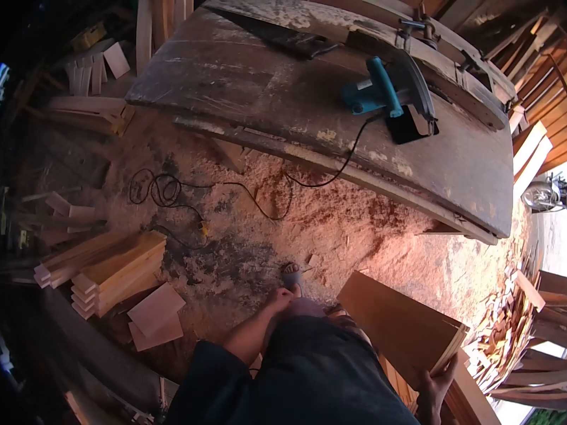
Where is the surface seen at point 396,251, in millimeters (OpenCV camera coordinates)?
(739, 259, 1281)

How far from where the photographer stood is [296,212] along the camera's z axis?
128.3 cm

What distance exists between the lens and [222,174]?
1.373 m

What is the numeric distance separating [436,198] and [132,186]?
73.49 inches

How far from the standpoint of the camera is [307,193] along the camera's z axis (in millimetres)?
1230

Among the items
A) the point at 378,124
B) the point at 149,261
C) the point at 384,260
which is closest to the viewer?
the point at 378,124

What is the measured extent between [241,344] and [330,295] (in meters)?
1.039

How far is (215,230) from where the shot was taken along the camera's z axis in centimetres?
136.4

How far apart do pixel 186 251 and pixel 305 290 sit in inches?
32.52

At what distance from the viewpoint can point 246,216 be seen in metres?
1.359

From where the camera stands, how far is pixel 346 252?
4.260 ft

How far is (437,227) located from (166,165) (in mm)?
1770

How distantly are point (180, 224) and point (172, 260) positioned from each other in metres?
0.255

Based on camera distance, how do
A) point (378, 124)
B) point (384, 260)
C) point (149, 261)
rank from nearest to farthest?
point (378, 124), point (149, 261), point (384, 260)

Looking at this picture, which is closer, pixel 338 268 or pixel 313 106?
pixel 313 106

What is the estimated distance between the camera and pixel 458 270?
1.307 metres

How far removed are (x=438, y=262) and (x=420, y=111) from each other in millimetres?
1425

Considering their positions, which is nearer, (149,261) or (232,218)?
(149,261)

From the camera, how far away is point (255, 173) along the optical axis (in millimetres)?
1319

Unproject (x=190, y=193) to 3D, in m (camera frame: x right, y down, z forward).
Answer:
(-0.624, -0.126, 1.364)

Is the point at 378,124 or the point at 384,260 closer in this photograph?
the point at 378,124

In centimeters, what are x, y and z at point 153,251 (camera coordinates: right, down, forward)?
(-75.9, 22.1, 108.7)

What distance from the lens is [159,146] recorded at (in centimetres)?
141.9
